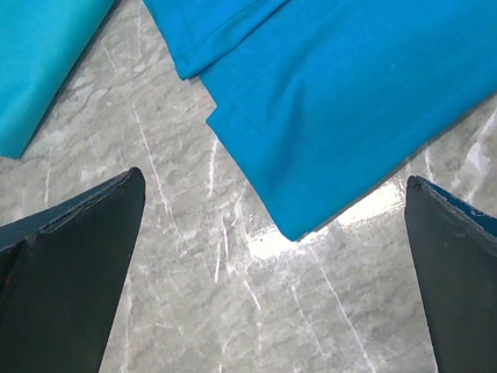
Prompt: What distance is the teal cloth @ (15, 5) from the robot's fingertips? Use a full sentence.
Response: Measured from the fingertips, the teal cloth @ (15, 5) is 0.336 meters away.

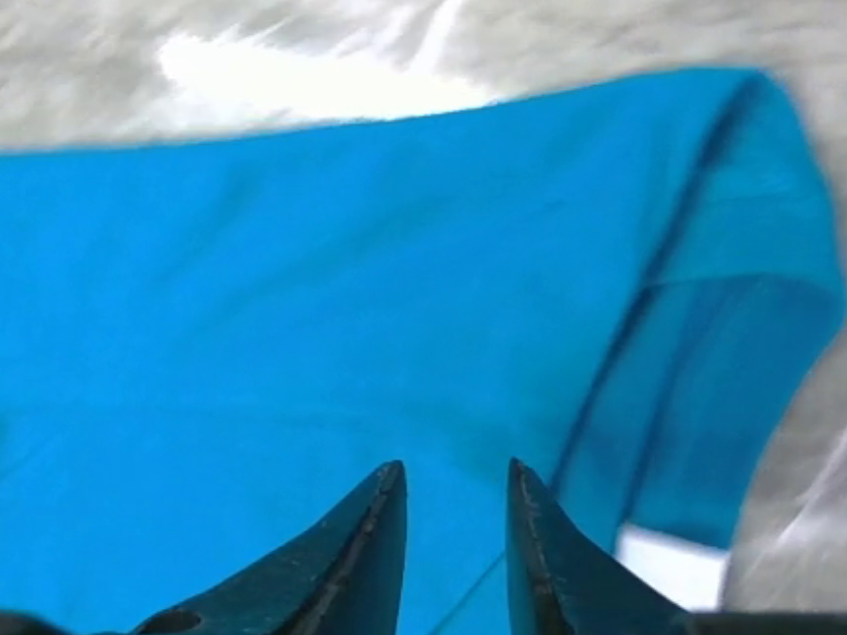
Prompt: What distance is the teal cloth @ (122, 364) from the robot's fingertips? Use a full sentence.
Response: Measured from the fingertips, the teal cloth @ (122, 364) is 0.108 meters away.

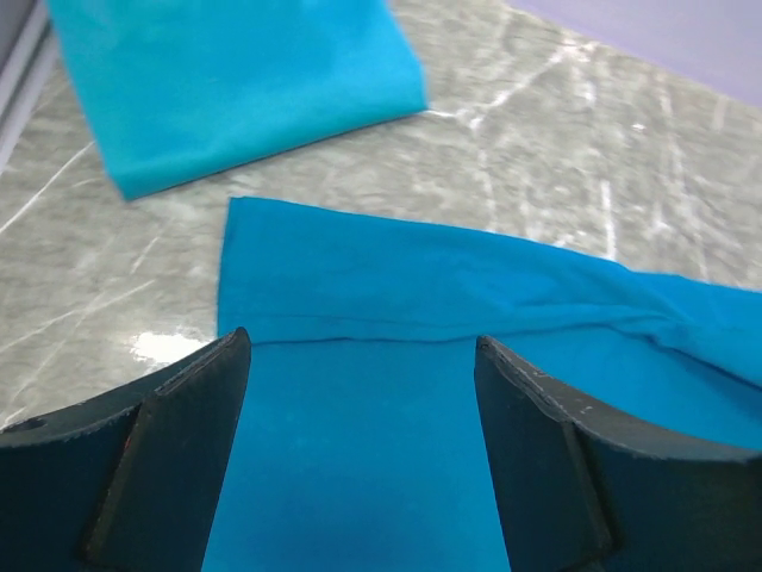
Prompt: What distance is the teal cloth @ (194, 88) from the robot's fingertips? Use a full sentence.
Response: Measured from the fingertips, the teal cloth @ (194, 88) is 0.259 meters away.

